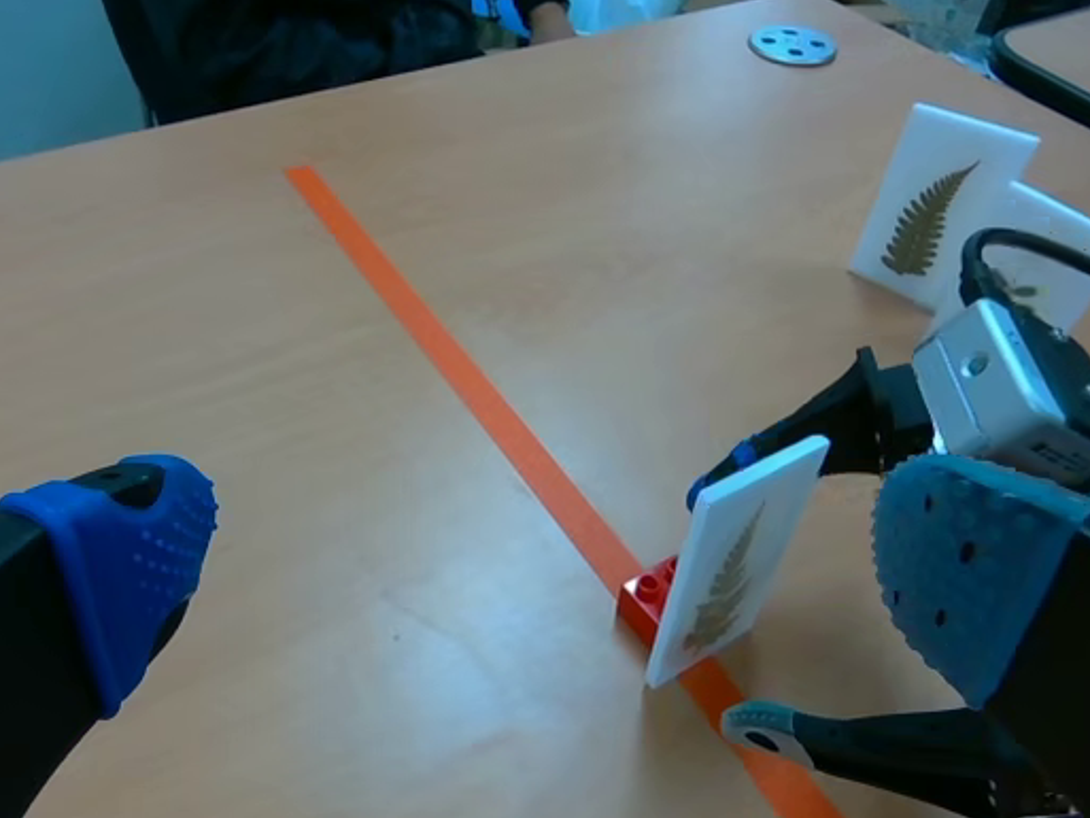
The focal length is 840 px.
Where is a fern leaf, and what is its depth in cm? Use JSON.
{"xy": [918, 234], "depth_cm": 48.1}
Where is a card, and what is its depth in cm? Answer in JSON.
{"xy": [748, 513], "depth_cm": 27.1}
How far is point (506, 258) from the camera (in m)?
0.503
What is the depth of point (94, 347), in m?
0.442
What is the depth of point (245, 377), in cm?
43.2
